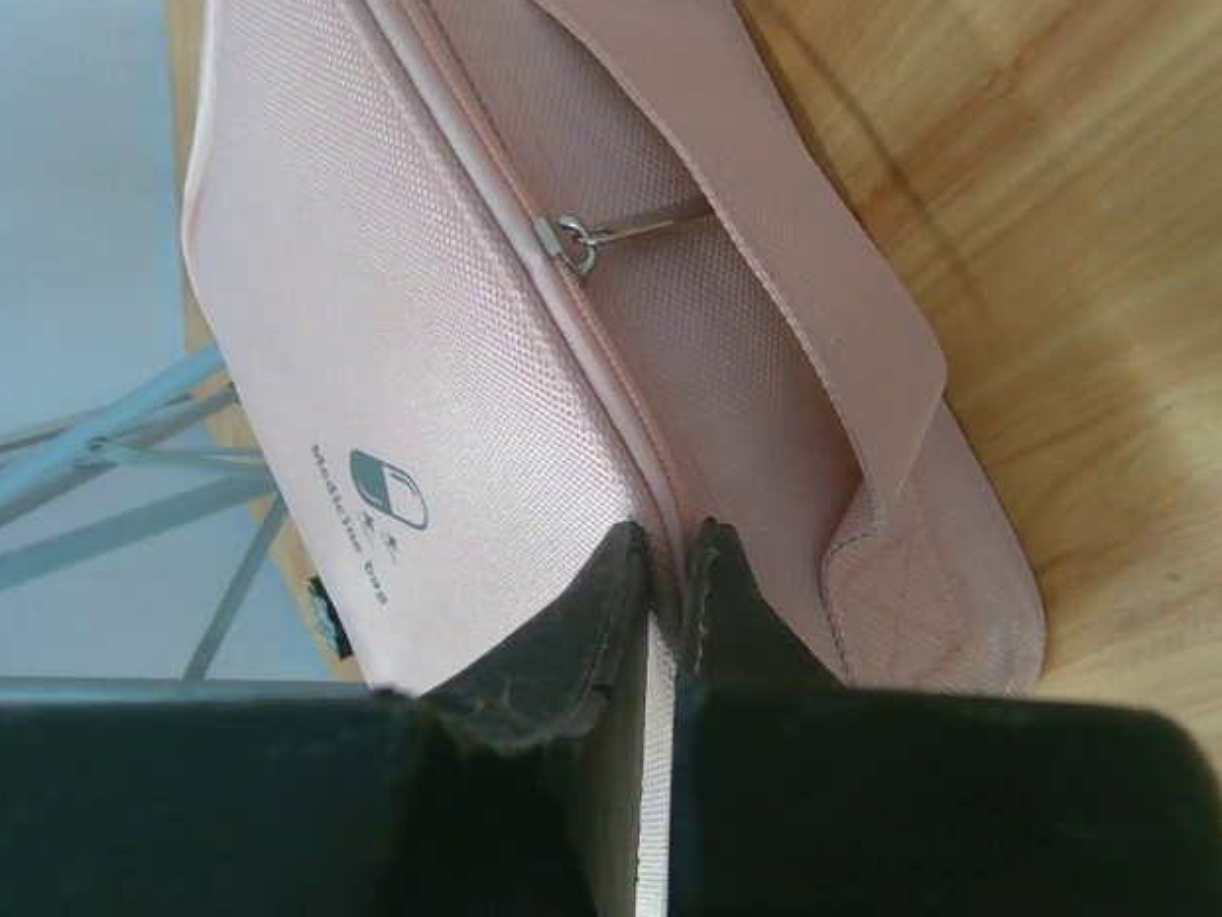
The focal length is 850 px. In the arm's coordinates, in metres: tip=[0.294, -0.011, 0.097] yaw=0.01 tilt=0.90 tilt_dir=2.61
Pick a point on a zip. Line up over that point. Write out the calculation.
Zip: at (689, 209)
Spot straight below the gripper: (928, 408)
Offset right in the image ≈ -0.024 m
Offset up in the image ≈ 0.050 m
Image right, in the arm's axes = (cos(yaw), sin(yaw)) = (cos(0.01), sin(0.01)) = (1.000, 0.010)
Image up, in the arm's axes = (-sin(yaw), cos(yaw)) = (-0.010, 1.000)
Move = offset right × image right + offset up × image up = -0.024 × (1.000, 0.010) + 0.050 × (-0.010, 1.000) = (-0.025, 0.050) m
New position = tip + move = (0.294, -0.011) + (-0.025, 0.050) = (0.269, 0.039) m
Distance to move = √((-0.025)² + 0.050²) = 0.056 m
Lined up before the move (within 0.02 m)? 0.056 ≥ 0.02, so no
